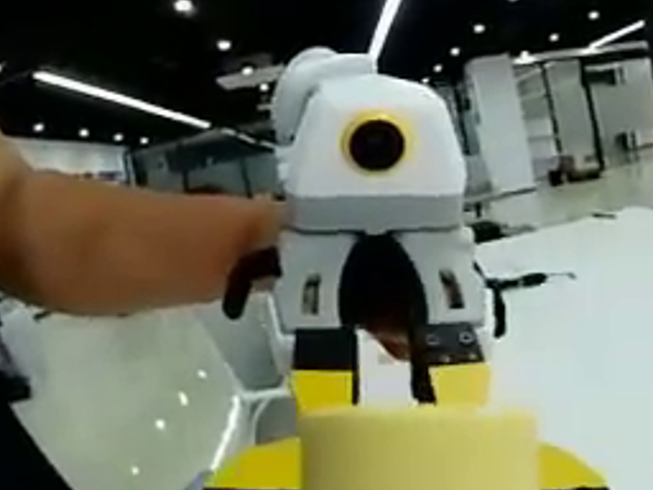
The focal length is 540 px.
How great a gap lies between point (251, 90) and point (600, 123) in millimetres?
3501

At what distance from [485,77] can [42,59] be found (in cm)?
431.8

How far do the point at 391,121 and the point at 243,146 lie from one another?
17.386 ft

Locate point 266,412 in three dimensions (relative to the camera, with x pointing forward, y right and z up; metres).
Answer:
(1.541, -0.186, -0.492)

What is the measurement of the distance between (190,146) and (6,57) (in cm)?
213.6

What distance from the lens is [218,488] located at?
3.52 inches

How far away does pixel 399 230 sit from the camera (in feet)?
0.771

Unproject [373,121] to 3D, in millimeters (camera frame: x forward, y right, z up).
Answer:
(211, 18, 49)

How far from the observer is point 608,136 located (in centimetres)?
466.6

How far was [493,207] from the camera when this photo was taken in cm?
528.4

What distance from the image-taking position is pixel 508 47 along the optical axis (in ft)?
15.406

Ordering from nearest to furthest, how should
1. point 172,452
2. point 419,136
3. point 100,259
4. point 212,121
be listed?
point 419,136 → point 100,259 → point 172,452 → point 212,121

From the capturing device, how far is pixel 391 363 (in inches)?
40.01

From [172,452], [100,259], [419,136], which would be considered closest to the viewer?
[419,136]

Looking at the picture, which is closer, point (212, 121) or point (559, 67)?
point (559, 67)

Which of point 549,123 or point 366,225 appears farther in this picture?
point 549,123

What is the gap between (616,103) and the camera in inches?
181.08

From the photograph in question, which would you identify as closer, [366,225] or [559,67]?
[366,225]

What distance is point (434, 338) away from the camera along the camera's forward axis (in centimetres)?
20.1

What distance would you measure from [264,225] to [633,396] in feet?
1.935

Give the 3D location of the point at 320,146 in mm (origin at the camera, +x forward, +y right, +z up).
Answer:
(219, -3, 40)

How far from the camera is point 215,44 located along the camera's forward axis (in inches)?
192.47

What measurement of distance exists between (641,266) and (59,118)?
6092 mm
